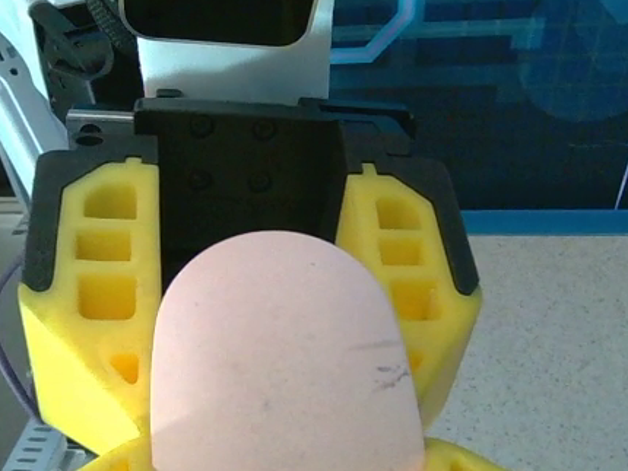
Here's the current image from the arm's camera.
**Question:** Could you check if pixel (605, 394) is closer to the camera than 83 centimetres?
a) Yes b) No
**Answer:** a

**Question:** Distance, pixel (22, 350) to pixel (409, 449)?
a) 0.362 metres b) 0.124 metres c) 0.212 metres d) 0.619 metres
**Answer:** d

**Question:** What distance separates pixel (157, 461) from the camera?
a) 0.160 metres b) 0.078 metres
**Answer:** b

